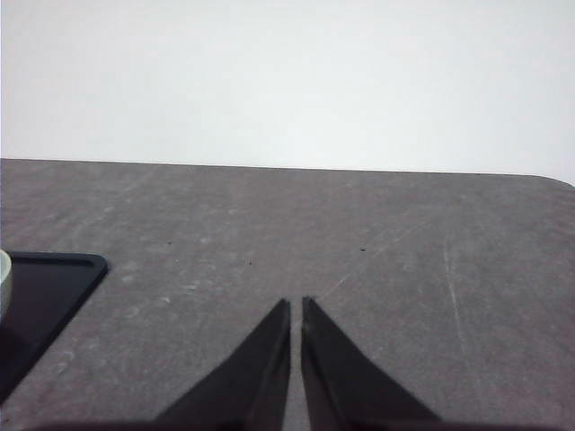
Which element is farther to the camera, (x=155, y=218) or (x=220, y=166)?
(x=220, y=166)

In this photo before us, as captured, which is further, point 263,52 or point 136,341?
point 263,52

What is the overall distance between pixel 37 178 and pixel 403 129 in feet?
2.007

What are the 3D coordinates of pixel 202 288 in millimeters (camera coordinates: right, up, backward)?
(-90, -72, -395)

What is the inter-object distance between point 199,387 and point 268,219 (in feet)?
1.524

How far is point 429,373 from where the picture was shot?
305 millimetres

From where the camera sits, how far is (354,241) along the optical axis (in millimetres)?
490

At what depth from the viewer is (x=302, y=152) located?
0.728m

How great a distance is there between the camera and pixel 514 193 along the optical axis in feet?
2.133

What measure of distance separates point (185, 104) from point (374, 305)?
1.629 feet

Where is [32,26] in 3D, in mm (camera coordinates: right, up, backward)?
(-423, 303, -654)

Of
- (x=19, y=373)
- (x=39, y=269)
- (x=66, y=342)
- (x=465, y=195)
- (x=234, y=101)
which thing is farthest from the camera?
(x=234, y=101)

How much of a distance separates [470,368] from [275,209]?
32.9 cm

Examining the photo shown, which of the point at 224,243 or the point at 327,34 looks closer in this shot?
the point at 224,243

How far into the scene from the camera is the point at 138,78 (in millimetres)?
684

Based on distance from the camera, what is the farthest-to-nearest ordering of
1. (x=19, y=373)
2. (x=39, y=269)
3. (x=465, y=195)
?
(x=465, y=195) → (x=39, y=269) → (x=19, y=373)

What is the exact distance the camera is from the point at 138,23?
649mm

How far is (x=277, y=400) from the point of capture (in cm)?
9.0

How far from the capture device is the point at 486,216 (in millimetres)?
565

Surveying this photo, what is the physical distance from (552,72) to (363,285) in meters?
0.529

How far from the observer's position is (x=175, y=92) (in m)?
0.691

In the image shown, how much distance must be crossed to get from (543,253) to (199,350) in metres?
0.399

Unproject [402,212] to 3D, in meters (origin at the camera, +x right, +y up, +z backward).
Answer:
(0.151, 0.003, -0.574)
